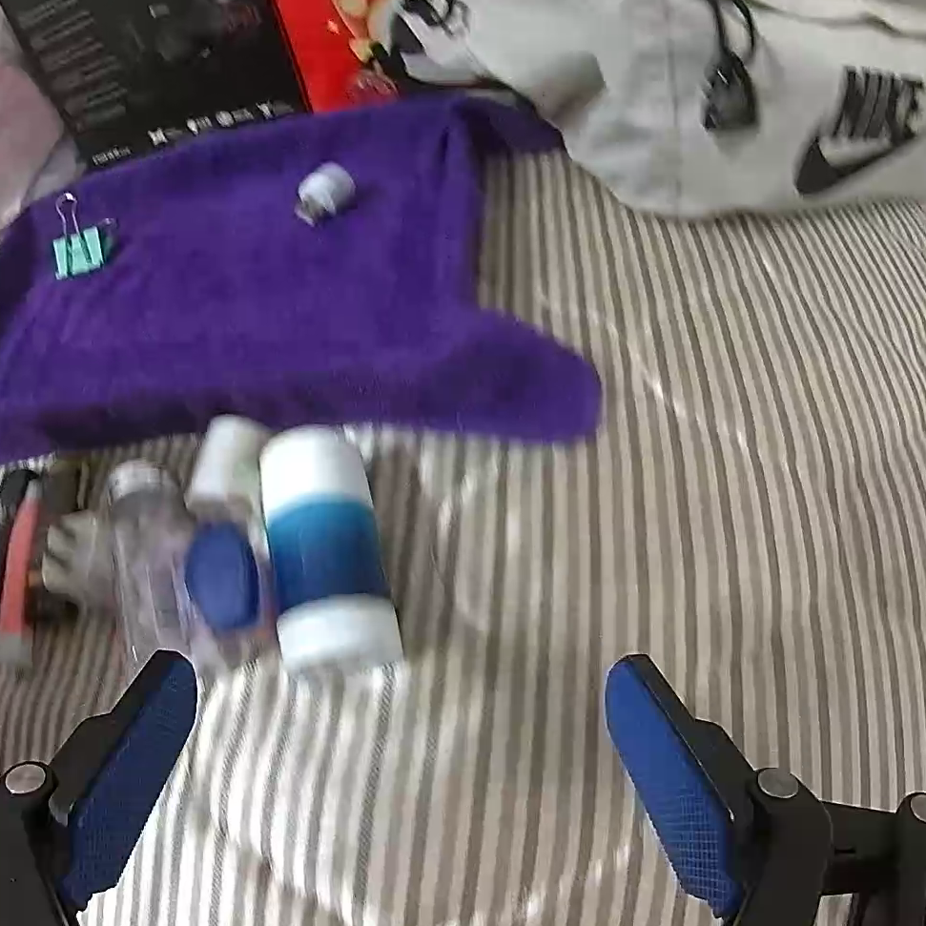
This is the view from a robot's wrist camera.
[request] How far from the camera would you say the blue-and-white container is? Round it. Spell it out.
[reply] sixteen centimetres
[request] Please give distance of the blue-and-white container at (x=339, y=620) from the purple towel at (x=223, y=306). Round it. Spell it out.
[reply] nineteen centimetres
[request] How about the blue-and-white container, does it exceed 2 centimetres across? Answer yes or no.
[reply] yes
